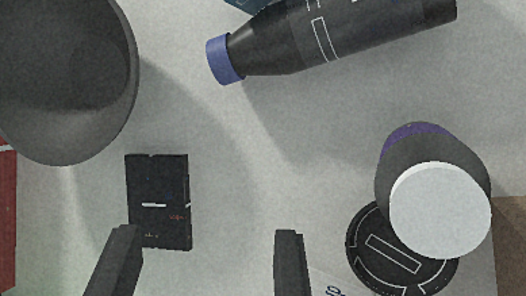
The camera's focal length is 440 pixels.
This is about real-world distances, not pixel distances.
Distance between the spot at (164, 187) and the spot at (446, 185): 20.9 cm
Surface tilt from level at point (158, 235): 0°
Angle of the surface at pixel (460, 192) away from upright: 90°
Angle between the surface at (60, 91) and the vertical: 45°
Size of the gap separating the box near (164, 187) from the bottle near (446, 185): 13.0 cm
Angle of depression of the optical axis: 72°
